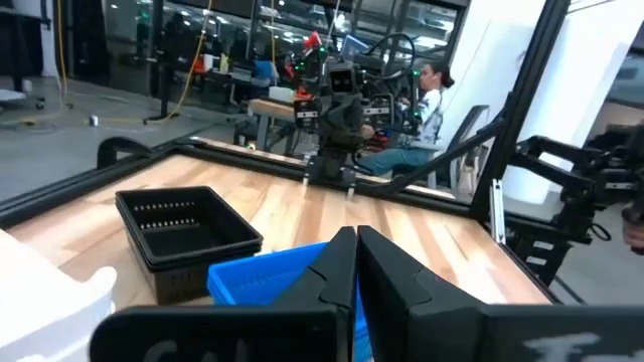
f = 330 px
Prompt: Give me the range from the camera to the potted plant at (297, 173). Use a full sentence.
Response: I'd need a view that shows the potted plant, and this one doesn't.

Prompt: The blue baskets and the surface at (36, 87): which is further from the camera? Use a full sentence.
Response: Between the blue baskets and the surface at (36, 87), the one lying at greater depth is the surface at (36, 87).

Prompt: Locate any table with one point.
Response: (423, 241)

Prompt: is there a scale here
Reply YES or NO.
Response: NO

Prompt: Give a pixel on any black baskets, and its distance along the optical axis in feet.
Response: (186, 236), 1.4 ft

